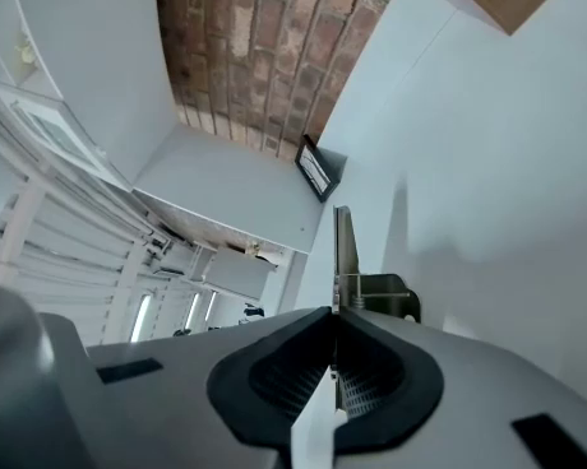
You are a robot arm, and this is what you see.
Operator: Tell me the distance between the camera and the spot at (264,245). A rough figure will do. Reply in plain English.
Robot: It's 1.7 metres away.
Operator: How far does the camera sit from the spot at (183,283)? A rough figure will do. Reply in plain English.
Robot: Maybe 4.4 metres.
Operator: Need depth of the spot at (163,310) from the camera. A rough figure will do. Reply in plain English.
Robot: Somewhere near 3.9 metres.
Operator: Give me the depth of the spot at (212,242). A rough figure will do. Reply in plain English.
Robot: It's 2.8 metres away.
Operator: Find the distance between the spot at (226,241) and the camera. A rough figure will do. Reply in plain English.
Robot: Approximately 2.4 metres.
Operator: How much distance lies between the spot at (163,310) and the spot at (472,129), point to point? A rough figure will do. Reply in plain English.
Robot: Straight line: 5.1 metres.
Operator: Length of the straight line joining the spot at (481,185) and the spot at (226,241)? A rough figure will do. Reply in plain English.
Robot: Somewhere around 2.5 metres.
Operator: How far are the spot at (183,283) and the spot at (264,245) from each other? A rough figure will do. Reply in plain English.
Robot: The distance is about 3.7 metres.
